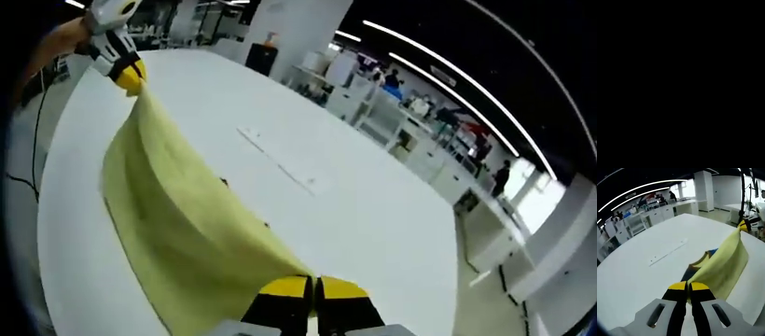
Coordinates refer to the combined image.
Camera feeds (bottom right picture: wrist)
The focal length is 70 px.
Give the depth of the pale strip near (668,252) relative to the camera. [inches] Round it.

17in.

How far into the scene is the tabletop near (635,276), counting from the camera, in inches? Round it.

14in.

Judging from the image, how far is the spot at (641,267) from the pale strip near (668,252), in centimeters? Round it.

I get 19cm.

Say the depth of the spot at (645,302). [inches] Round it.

9in.

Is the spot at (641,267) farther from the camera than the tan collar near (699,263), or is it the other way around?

The spot at (641,267), I'd say.

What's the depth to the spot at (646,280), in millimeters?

321mm.

